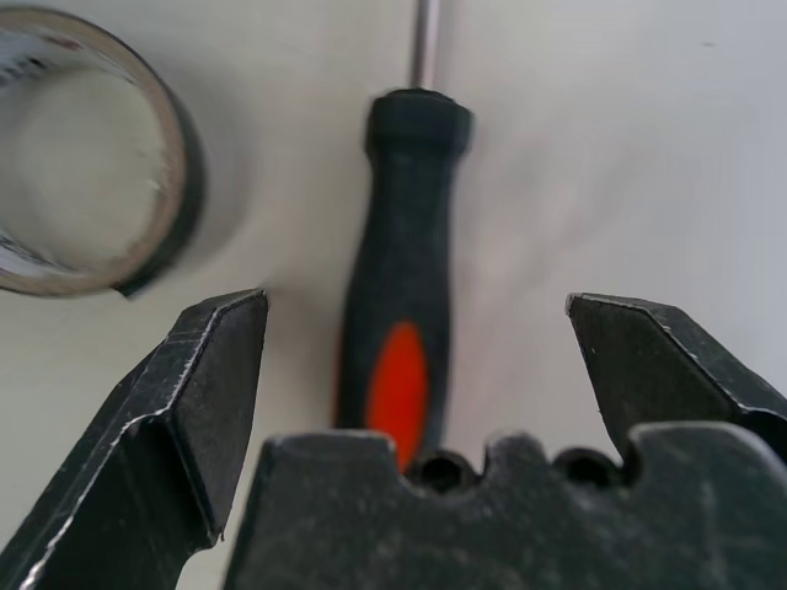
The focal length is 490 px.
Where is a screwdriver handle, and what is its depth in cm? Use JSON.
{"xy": [399, 318], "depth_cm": 10.5}
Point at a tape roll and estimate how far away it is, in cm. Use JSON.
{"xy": [74, 159], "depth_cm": 10.5}
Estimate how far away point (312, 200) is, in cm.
11.4
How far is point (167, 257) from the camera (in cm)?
10.6
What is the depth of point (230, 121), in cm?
10.9
